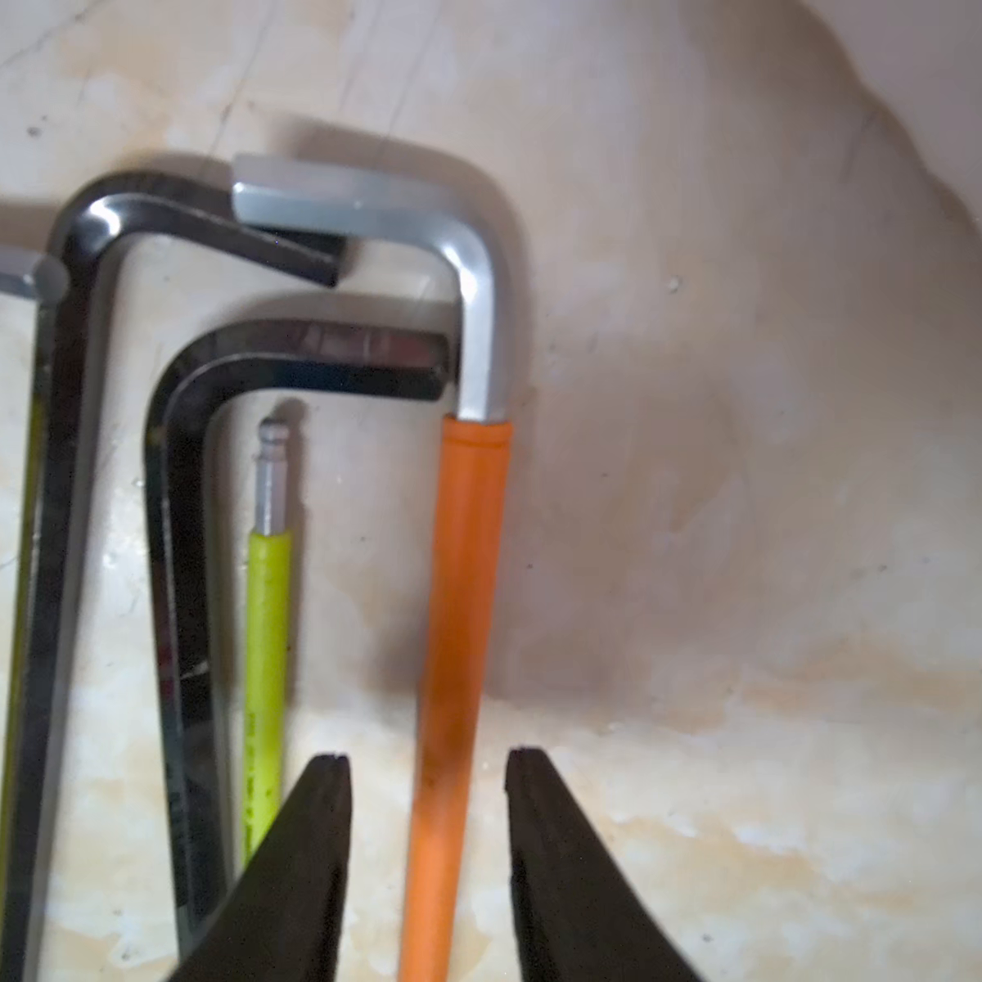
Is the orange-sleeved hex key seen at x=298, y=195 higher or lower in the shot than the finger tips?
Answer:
higher
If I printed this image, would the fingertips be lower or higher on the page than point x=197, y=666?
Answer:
lower
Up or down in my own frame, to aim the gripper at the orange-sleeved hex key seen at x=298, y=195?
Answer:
up
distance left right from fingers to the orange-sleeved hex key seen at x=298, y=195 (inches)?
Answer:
left 0.7 inches
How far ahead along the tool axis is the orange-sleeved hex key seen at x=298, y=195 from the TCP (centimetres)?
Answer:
2.1 centimetres
